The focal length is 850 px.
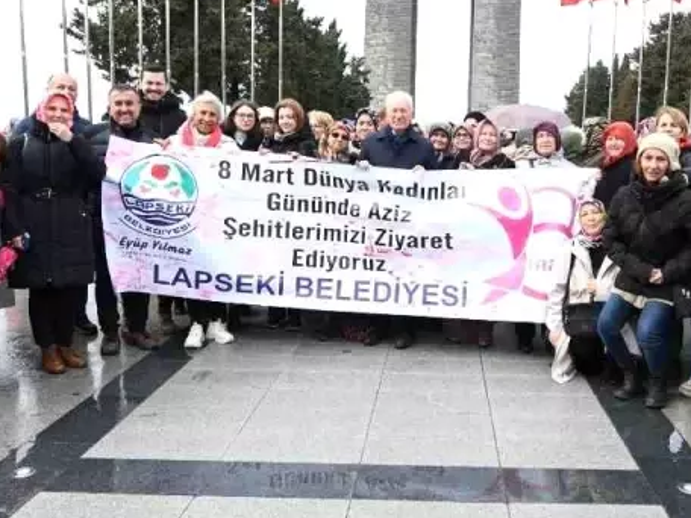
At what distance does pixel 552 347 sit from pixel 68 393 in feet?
11.3

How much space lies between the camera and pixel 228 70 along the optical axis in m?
36.2

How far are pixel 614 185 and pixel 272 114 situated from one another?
315 cm

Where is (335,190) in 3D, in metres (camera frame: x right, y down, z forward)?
(-0.05, -0.52, 6.36)

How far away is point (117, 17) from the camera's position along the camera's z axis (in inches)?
1319

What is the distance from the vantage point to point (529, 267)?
20.1 ft

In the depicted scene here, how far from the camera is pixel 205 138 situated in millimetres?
6689

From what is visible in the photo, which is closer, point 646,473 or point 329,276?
point 646,473

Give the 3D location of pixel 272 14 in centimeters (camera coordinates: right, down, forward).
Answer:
(-351, -1234, 4297)

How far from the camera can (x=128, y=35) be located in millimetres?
34052

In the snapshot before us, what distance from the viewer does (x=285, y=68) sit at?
40.0 m

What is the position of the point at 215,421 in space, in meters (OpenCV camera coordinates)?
(-0.70, 0.90, 4.86)

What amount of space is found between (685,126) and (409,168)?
8.06ft

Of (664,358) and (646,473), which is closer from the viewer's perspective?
(646,473)

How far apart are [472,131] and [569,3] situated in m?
14.6

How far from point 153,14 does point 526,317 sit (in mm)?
31870

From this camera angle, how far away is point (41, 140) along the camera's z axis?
5.83 m

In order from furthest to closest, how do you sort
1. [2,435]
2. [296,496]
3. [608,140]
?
[608,140]
[2,435]
[296,496]

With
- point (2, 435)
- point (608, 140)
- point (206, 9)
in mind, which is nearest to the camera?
point (2, 435)

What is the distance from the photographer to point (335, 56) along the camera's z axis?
57.0 metres

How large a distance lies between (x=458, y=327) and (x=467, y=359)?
74cm

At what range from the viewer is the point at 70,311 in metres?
6.00

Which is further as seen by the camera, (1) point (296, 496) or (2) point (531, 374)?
(2) point (531, 374)
